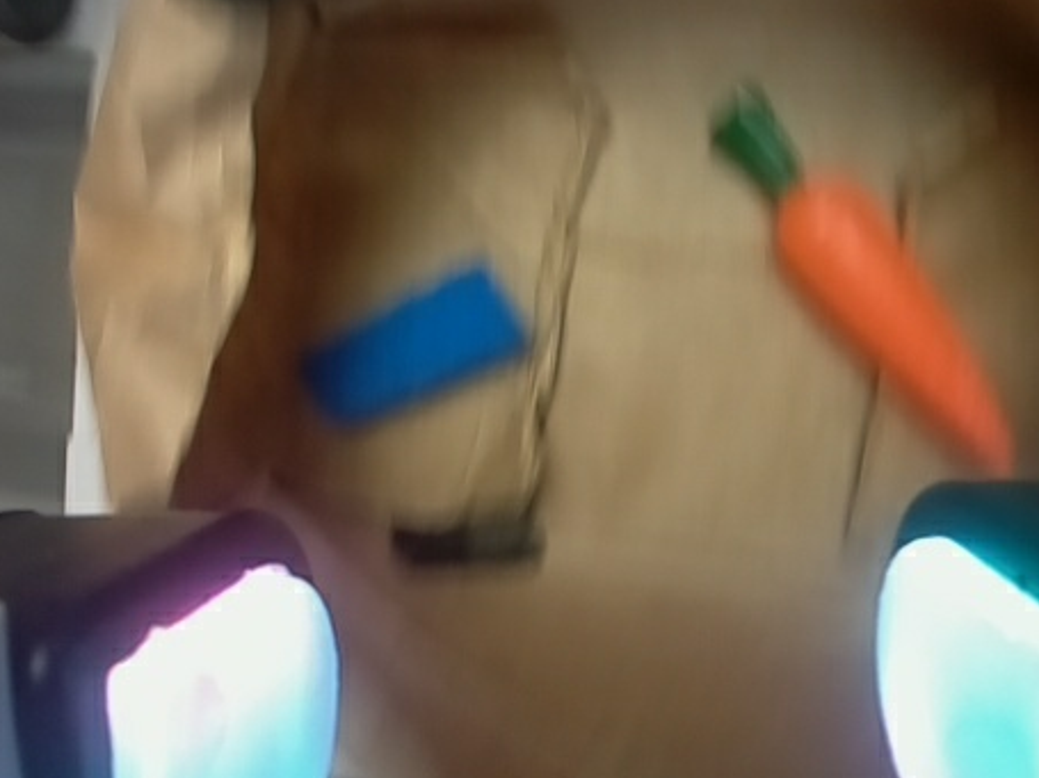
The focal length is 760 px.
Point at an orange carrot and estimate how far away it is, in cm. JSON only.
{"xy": [880, 306], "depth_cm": 21.1}
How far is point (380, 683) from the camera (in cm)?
24.4
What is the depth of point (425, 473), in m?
0.240
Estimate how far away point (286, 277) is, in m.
0.246
